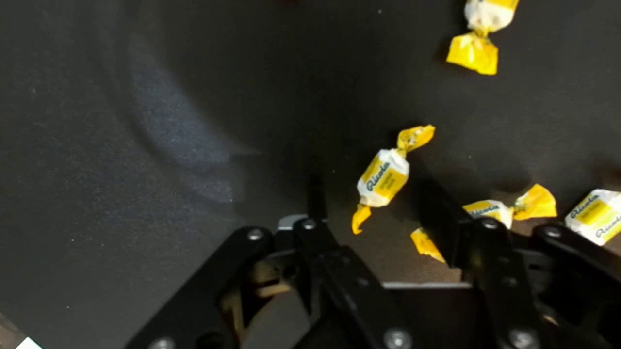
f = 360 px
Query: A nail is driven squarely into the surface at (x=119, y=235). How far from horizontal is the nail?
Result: 90 degrees
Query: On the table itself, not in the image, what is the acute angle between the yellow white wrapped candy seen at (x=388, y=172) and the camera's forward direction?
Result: 31 degrees
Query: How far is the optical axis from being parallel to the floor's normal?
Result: 19 degrees
